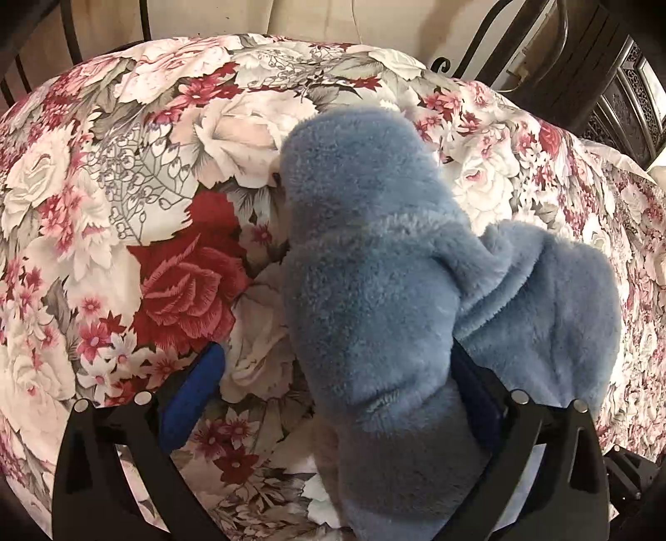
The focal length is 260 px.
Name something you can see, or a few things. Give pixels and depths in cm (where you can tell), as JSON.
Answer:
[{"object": "dark carved cabinet", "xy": [624, 96]}, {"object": "floral tablecloth", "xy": [166, 166], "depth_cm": 10.5}, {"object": "fluffy blue fleece garment", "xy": [374, 271], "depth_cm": 7.3}]

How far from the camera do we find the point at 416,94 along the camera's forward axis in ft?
0.437

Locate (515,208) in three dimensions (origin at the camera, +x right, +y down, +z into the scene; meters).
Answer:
(0.146, -0.050, 0.155)

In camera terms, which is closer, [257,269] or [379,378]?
[379,378]

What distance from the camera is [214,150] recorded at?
0.356 feet

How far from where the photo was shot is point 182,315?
99 mm

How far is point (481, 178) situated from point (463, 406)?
14.4 centimetres

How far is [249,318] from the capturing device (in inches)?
4.15

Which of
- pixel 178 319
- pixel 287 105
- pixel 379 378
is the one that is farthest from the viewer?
pixel 287 105

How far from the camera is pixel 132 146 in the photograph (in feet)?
0.332

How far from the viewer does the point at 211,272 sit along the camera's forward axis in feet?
0.347

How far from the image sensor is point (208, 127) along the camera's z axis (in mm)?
109

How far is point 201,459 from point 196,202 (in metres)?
0.125

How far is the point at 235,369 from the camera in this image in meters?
0.099

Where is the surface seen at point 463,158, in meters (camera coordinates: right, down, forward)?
(0.088, -0.074, 0.137)

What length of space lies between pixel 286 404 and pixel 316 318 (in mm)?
51

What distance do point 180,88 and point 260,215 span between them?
4.42 inches

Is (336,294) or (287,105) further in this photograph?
(287,105)
